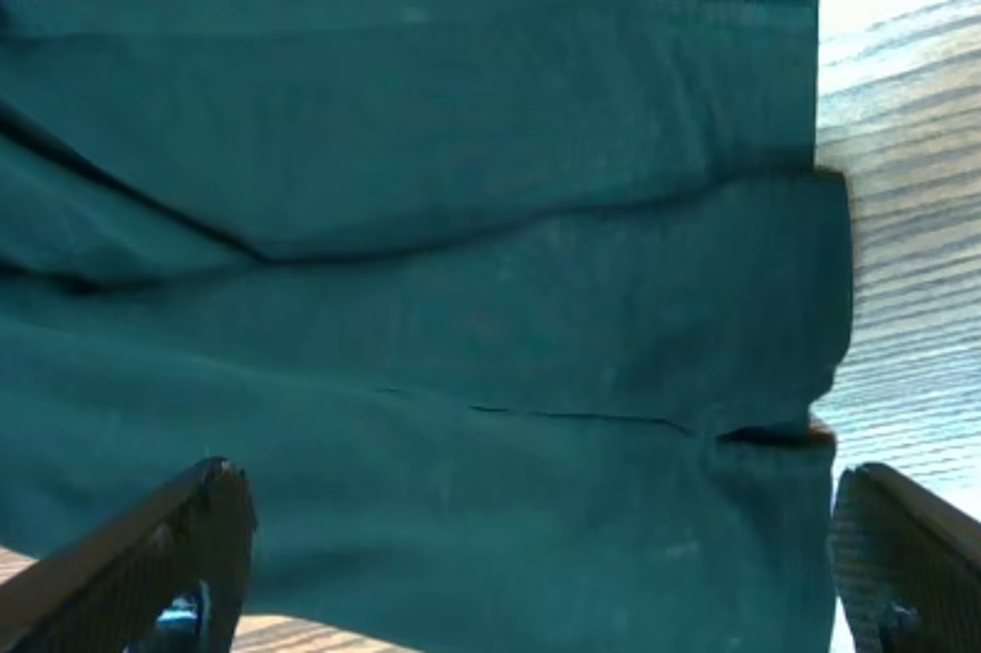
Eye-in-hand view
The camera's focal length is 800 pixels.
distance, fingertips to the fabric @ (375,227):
212 mm.
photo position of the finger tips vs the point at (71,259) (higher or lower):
Lower.
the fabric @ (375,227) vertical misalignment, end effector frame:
Down: 58 mm.
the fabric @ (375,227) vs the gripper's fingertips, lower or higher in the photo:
Higher.
